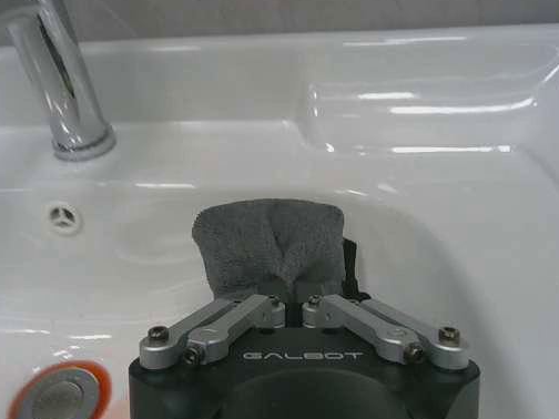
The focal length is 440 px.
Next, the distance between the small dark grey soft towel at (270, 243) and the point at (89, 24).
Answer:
About 26.4 centimeters
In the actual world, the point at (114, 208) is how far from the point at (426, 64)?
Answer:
About 25.9 centimeters
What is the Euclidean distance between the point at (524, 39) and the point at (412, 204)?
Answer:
About 17.4 centimeters
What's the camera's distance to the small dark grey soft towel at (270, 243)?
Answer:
About 22.1 centimeters
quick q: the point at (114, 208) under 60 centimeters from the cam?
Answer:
Yes
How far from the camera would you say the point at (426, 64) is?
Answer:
About 33.4 centimeters
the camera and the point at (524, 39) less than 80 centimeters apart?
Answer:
Yes
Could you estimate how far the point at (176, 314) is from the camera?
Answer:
About 33.5 centimeters
